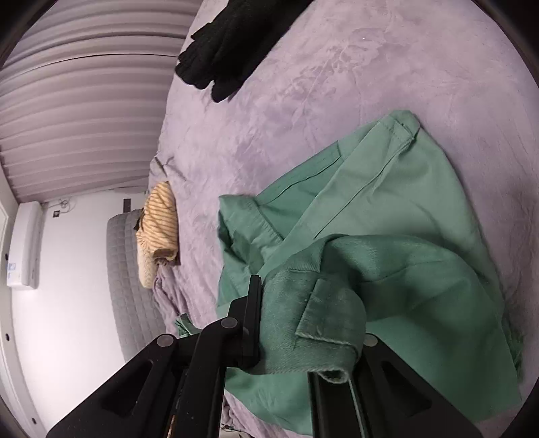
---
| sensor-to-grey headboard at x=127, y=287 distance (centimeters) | 122 |
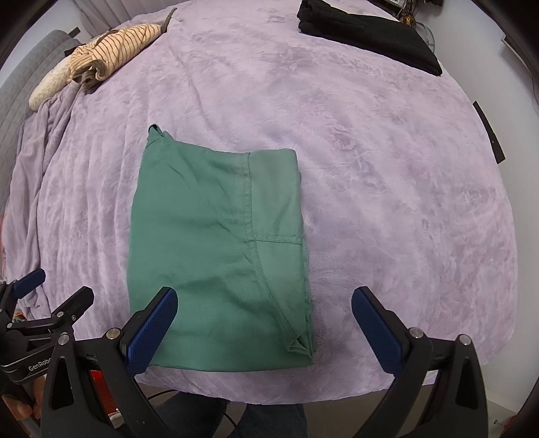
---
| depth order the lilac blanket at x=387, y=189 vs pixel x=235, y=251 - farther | lilac blanket at x=387, y=189 |
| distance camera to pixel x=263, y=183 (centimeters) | 24 |
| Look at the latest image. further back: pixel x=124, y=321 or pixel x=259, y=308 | pixel x=124, y=321 |
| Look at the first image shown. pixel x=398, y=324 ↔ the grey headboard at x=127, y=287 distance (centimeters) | 159 |
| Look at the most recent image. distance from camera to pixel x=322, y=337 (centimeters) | 22 |
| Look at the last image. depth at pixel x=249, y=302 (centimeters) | 21 |
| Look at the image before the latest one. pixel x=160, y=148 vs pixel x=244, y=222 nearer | pixel x=244, y=222 |
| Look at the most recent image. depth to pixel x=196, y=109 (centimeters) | 32 |
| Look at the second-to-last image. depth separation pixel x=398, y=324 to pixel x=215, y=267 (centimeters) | 32 |
